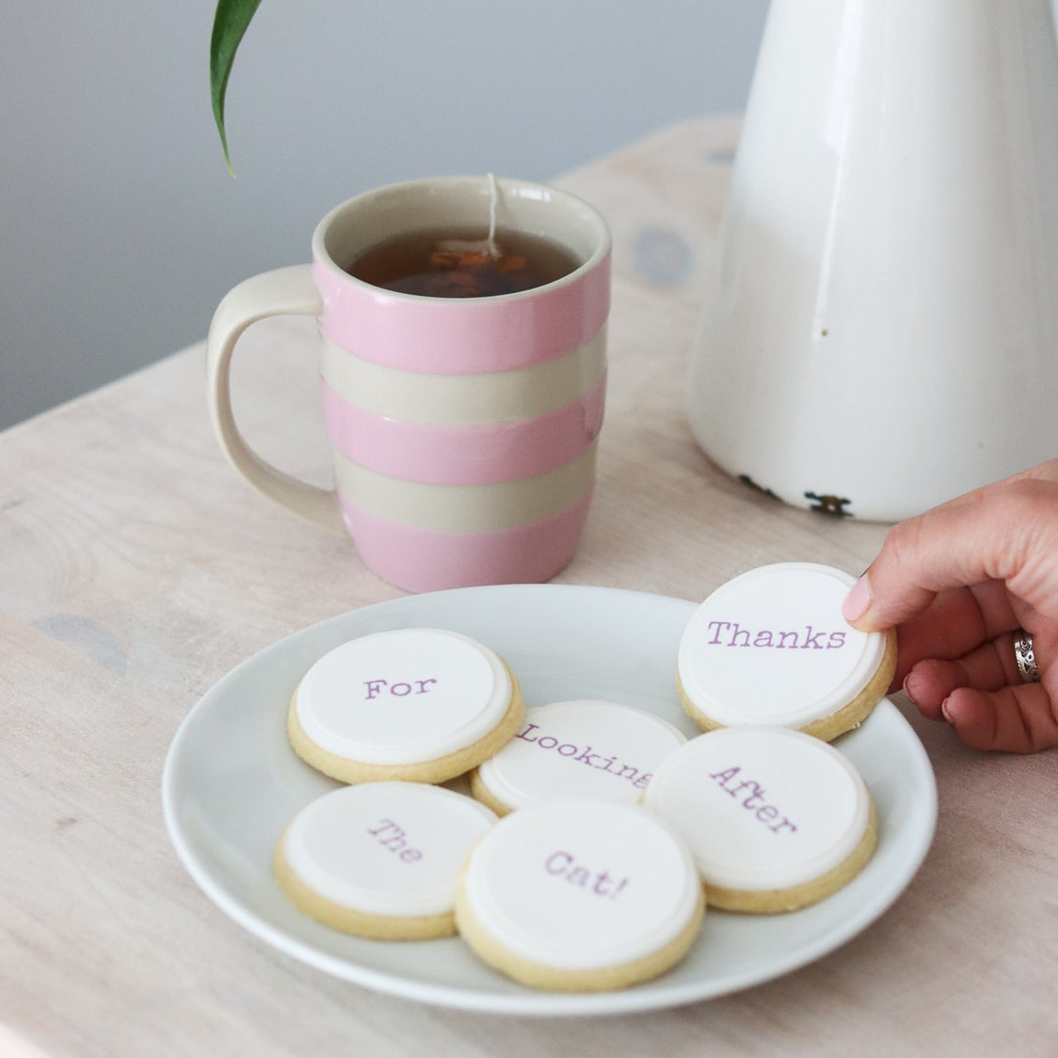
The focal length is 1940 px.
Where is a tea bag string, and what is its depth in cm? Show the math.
Position in the image: (493, 214)
Endpoints: (493, 172), (493, 256)
Size in the image = 256 - 172 = 84 px
Physical size ≈ 2.7 cm
Distance = focal length * physical size / size in the image = 1940 * 2.7 / 84 = 62.4 cm
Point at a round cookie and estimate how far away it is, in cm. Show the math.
Position in the image: (579, 895)
Endpoints: (456, 895), (701, 897)
Size in the image = sqrt((701 - 456)^2 + (897 - 895)^2) = 245 px
Physical size ≈ 5.9 cm
Distance = focal length * physical size / size in the image = 1940 * 5.9 / 245 = 46.7 cm
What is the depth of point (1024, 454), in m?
0.615
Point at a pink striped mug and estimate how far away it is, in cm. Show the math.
Position in the image: (442, 389)
Endpoints: (420, 180), (464, 583)
Size in the image = sqrt((464 - 420)^2 + (583 - 180)^2) = 405 px
Physical size ≈ 12.4 cm
Distance = focal length * physical size / size in the image = 1940 * 12.4 / 405 = 59.4 cm
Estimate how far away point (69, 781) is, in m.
0.542
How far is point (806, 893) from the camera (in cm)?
47.7
